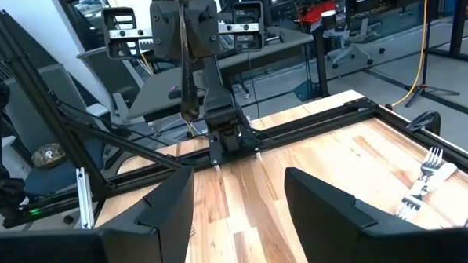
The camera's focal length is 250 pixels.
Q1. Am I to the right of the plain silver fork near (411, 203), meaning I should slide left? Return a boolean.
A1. false

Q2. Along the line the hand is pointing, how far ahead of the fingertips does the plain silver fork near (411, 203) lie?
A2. about 0.233 metres

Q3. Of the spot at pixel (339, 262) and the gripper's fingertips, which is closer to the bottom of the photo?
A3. the spot at pixel (339, 262)

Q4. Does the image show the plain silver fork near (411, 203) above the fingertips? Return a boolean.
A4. false

